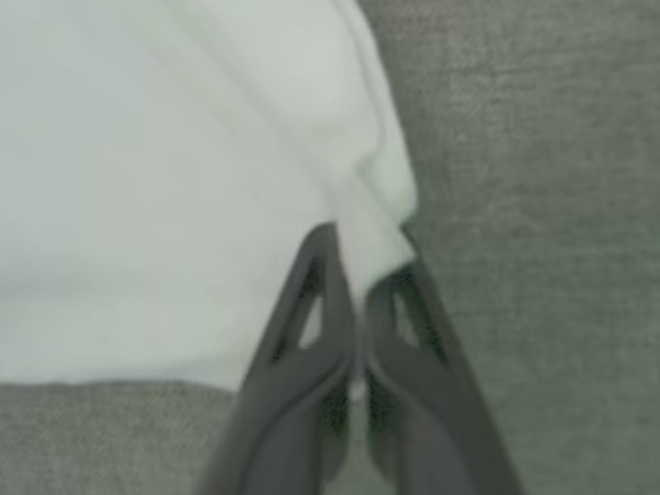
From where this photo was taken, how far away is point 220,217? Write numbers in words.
Four inches
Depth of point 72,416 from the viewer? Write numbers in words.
Five inches
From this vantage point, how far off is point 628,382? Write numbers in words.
Four inches
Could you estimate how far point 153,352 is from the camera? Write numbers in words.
Five inches
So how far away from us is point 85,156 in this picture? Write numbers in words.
Five inches
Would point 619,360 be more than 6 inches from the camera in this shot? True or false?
False
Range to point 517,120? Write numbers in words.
Four inches
